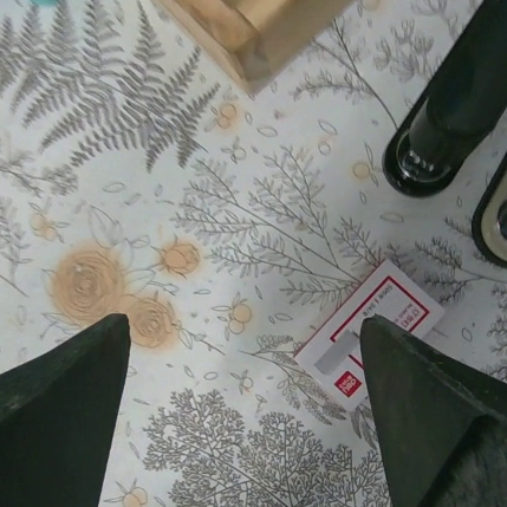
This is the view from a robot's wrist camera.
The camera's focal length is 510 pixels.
The stapler at pixel (469, 91) sits 12.9 cm from the gripper's fingertips.
The flowered table cloth at pixel (90, 187) lies ahead of the gripper tips, along the gripper axis, by 13.6 cm.
The depth of the white-and-red box at pixel (390, 298) is 25.0 cm.
